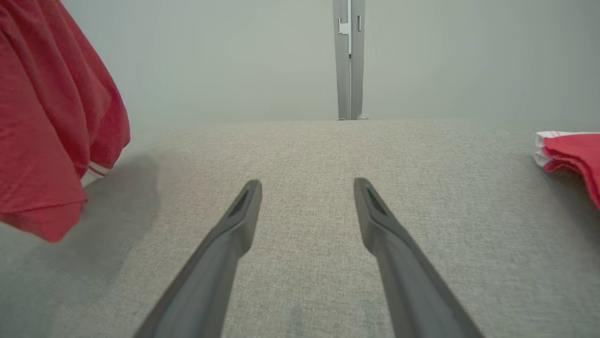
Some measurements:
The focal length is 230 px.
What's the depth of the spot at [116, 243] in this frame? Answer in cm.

roughly 23 cm

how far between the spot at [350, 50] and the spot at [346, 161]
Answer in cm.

roughly 45 cm

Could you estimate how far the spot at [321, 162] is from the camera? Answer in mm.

roughly 283 mm

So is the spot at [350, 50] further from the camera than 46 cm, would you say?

yes

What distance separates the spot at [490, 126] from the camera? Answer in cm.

roughly 32 cm

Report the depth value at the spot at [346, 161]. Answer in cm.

roughly 28 cm

